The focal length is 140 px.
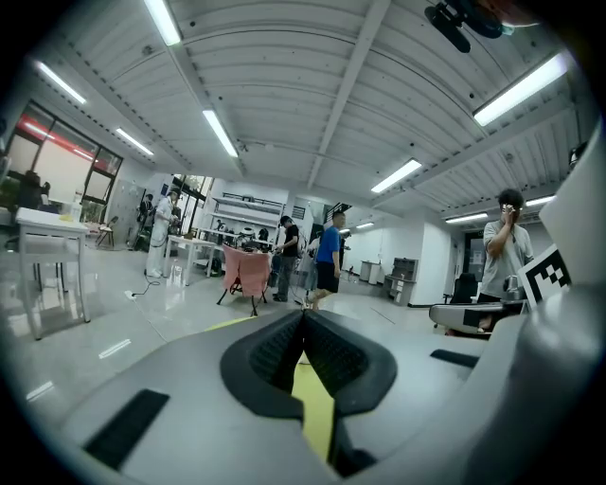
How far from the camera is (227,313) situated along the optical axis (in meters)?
1.725

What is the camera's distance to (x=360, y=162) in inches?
108.50

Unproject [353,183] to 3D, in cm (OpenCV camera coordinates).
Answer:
(141.1, -159.0, 369.0)

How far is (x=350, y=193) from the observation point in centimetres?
437.4

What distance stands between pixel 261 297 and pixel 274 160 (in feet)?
10.557

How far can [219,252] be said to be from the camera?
12.358 ft

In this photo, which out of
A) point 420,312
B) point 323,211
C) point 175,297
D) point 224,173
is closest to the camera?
point 175,297

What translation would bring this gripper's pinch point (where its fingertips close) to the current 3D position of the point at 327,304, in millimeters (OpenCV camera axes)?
(530, 1338, 2851)

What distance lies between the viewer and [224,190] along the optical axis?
553.3cm

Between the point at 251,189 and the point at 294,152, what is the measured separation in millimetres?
3378

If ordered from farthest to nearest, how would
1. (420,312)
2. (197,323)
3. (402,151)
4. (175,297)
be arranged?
(420,312) > (402,151) > (175,297) > (197,323)

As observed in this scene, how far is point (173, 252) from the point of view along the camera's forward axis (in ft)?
12.889

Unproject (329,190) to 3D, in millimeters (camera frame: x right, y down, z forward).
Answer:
(843, -1588, 4383)

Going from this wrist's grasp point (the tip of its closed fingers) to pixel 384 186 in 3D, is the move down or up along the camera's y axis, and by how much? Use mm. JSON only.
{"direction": "up", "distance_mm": 1184}

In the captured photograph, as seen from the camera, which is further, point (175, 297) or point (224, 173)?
point (224, 173)

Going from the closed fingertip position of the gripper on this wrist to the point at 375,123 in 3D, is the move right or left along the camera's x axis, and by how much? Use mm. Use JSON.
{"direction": "right", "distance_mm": 1110}

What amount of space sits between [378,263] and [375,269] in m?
0.255

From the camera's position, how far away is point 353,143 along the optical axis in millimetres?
2270

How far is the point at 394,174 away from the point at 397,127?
816 millimetres

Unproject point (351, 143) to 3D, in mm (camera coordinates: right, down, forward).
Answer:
(907, -1794, 2278)

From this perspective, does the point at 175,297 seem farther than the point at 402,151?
No

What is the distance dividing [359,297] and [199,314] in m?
3.842

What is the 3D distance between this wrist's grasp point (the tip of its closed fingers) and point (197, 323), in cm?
193.1

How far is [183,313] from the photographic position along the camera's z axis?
1.388m

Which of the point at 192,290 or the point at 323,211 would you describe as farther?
the point at 323,211

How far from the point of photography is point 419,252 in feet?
11.931

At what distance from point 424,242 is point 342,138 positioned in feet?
12.442
